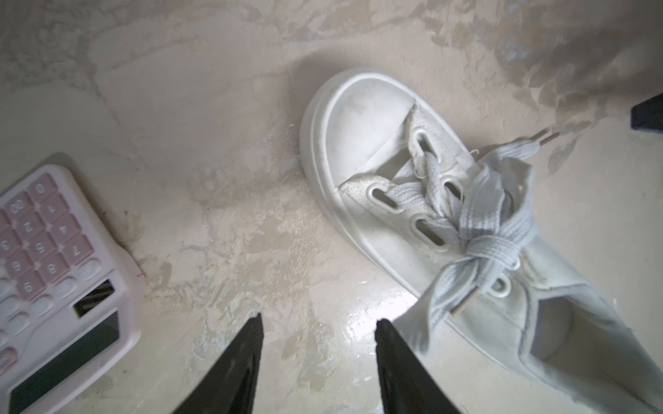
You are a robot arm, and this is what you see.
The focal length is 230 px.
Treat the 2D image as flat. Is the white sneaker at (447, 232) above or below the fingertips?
In the 2D image, the white sneaker at (447, 232) is above the fingertips.
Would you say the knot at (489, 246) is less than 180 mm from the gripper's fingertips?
yes
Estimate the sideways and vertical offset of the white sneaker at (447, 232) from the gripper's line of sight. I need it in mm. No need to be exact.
Move 72 mm right and 17 mm up to align with the white sneaker at (447, 232).
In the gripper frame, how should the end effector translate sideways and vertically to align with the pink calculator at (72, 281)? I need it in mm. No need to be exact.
The alignment correction needed for the pink calculator at (72, 281) in the gripper's frame is 174 mm left and 35 mm down.
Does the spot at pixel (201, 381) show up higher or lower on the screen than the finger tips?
In the picture, the spot at pixel (201, 381) appears lower than the finger tips.
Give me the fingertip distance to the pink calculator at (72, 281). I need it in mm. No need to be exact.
I estimate 188 mm.
